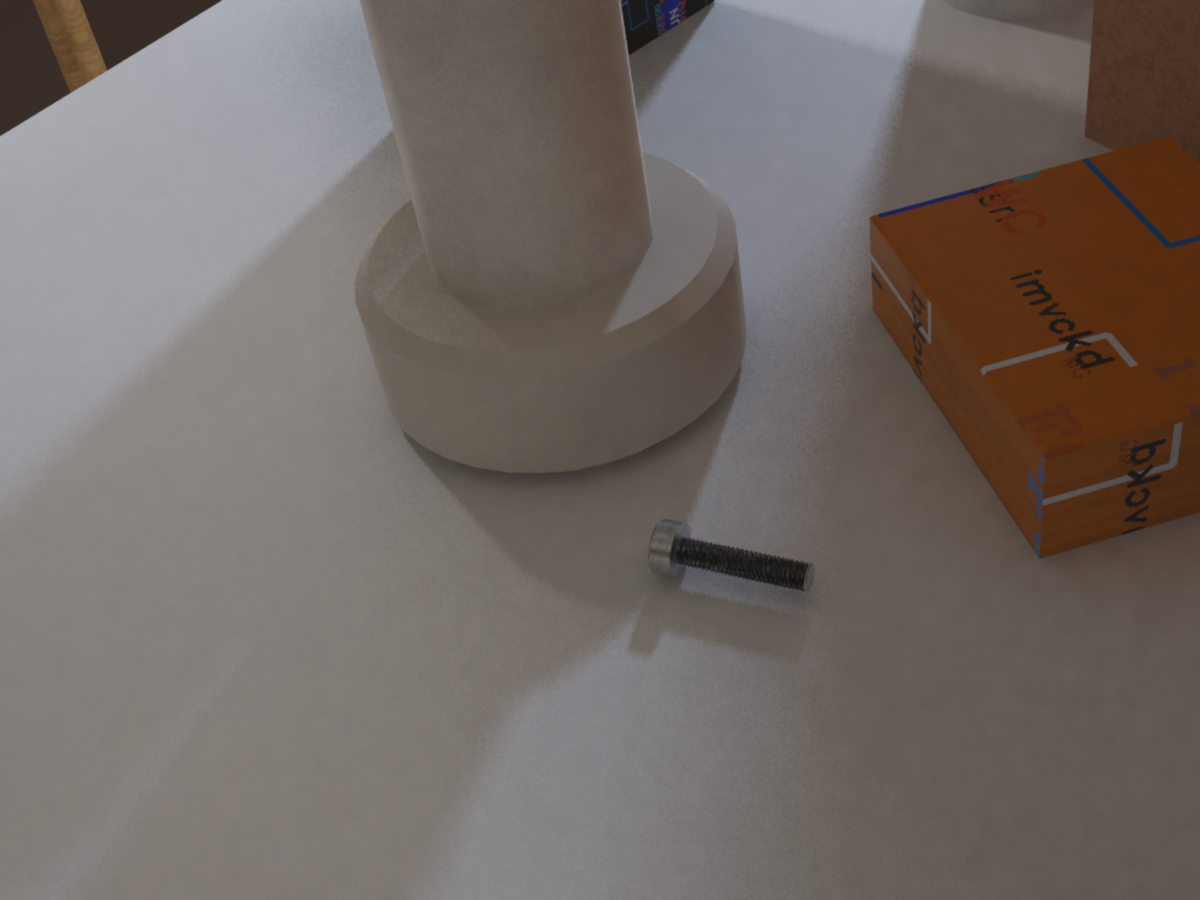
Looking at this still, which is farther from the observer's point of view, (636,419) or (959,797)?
(636,419)

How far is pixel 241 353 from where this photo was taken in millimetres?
402

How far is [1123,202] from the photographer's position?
1.144 feet

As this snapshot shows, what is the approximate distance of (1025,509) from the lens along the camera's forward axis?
12.27 inches

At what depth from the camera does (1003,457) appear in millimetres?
316

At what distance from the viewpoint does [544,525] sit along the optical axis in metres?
0.34

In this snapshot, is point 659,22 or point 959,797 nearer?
point 959,797

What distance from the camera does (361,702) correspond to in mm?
310

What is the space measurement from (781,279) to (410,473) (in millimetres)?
106

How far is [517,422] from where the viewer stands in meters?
0.34

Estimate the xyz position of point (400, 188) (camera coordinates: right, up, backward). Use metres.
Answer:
(-0.057, 0.074, -0.450)

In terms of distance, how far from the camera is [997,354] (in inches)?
12.48

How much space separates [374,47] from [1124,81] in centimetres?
19.5

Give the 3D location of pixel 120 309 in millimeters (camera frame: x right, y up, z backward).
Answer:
(-129, 38, -425)

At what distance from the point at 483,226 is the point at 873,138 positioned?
151 millimetres

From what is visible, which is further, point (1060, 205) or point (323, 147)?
point (323, 147)

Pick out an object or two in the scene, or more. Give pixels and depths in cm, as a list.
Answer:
- bolt [722,559]: 31.4 cm

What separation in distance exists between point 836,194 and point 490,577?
0.15 m
